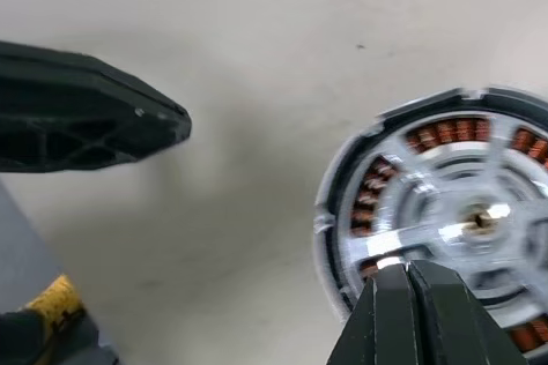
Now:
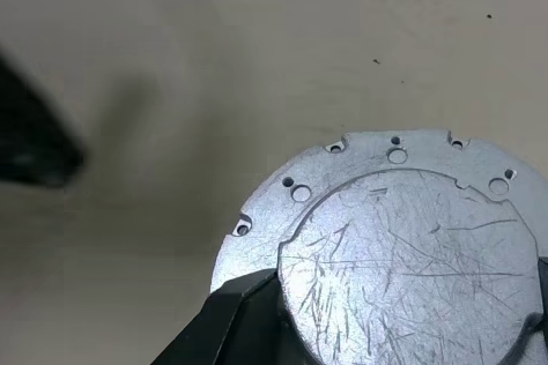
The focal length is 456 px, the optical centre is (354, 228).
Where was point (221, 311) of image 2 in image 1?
on the gripper
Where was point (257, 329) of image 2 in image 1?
on the gripper
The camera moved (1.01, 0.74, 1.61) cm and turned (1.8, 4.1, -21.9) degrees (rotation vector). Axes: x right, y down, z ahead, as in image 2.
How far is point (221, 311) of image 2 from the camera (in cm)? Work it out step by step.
Same point in image 1: it moves with the camera, so can't triangulate
Depth by eye ≈ 7.7 cm
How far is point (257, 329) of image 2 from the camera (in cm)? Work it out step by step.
Same point in image 1: it moves with the camera, so can't triangulate
Depth by eye ≈ 8.3 cm
